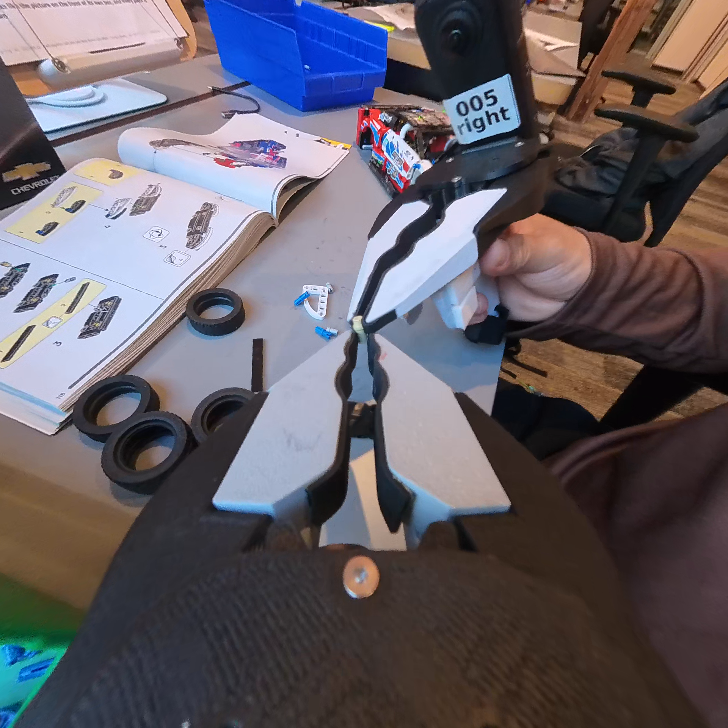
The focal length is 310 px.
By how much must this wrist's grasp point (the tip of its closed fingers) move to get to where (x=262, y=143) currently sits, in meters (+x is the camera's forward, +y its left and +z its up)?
(0.304, 0.151, 0.314)

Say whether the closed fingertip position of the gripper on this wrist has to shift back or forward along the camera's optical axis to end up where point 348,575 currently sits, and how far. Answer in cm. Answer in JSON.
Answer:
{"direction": "back", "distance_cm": 10.1}

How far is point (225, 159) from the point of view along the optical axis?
1.098 feet

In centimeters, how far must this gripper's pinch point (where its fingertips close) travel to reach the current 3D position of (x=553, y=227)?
14.9

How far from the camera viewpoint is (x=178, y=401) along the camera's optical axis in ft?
0.690

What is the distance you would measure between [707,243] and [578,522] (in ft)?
9.701

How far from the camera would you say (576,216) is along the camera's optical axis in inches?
40.29

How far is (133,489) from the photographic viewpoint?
0.537 feet

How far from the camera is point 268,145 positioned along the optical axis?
1.497ft

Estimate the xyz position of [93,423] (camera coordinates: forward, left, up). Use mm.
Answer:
(190, 168, -37)

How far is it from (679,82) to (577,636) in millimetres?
7776

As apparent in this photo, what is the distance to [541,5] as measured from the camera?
210.7 centimetres

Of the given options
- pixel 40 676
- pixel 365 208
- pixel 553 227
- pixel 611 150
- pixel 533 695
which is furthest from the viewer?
pixel 611 150

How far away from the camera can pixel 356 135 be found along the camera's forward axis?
0.488 metres

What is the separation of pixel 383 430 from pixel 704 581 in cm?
17.3

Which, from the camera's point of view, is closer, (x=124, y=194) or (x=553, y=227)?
(x=553, y=227)

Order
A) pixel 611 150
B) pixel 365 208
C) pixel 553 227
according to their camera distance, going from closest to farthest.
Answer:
pixel 553 227
pixel 365 208
pixel 611 150

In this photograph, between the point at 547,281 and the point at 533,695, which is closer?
the point at 533,695

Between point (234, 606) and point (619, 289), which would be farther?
point (619, 289)

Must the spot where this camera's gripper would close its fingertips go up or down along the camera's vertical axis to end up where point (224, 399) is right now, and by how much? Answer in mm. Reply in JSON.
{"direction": "down", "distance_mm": 37}

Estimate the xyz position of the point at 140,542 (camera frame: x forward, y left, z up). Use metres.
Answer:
(0.058, 0.042, -0.034)

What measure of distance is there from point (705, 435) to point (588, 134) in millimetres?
3883

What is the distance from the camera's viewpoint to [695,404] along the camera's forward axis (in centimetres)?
113.8

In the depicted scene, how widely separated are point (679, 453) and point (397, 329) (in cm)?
20.1

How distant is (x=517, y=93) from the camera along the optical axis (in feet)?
0.552

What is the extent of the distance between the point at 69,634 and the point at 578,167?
4.824ft

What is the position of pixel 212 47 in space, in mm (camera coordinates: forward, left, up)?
(1909, 947, 1980)
